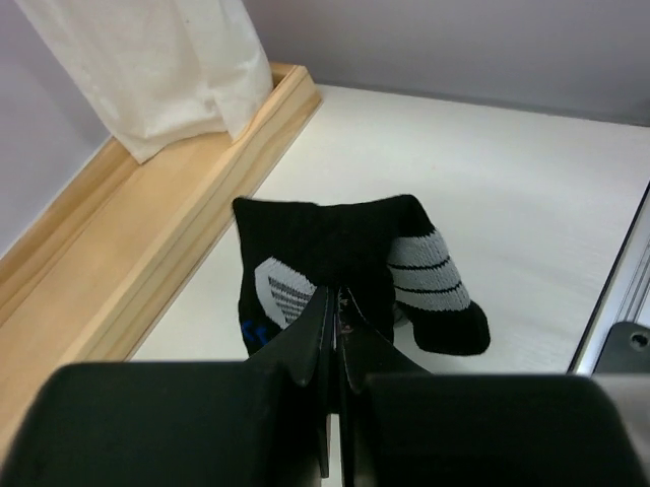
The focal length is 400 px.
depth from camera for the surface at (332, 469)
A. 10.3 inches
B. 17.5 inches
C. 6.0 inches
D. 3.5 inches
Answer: A. 10.3 inches
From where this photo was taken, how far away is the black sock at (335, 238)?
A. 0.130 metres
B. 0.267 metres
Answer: A. 0.130 metres
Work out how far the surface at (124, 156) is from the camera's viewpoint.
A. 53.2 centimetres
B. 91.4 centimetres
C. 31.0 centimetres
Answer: A. 53.2 centimetres
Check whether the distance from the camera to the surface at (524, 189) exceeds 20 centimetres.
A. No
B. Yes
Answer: B. Yes
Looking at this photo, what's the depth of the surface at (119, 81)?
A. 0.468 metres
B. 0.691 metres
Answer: A. 0.468 metres
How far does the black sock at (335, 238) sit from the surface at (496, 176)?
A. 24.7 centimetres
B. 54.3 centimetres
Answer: A. 24.7 centimetres
